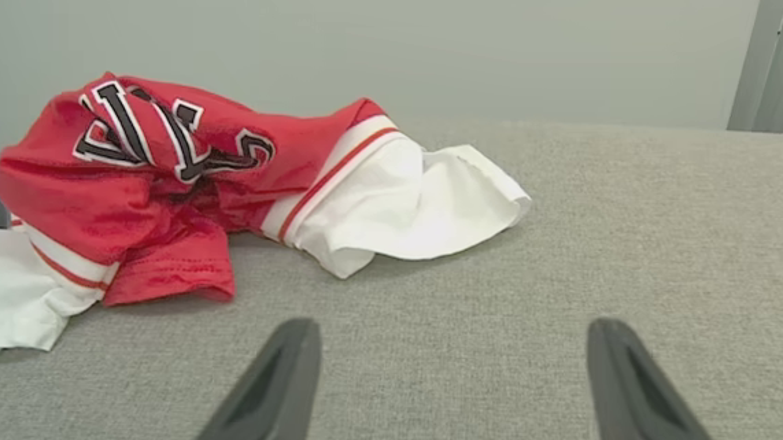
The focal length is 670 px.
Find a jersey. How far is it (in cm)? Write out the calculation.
Pixel: (148, 169)
Edges: (181, 292), (200, 89)
Span in pixels = sqrt((200 - 181)^2 + (292 - 89)^2) = 204 px
True span ≈ 9.4 cm
Distance from the camera = focal length * true span / span in pixels = 670 * 9.4 / 204 = 30.9 cm
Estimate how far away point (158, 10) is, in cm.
77.7
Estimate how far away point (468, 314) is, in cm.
29.9
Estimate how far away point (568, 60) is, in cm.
78.8
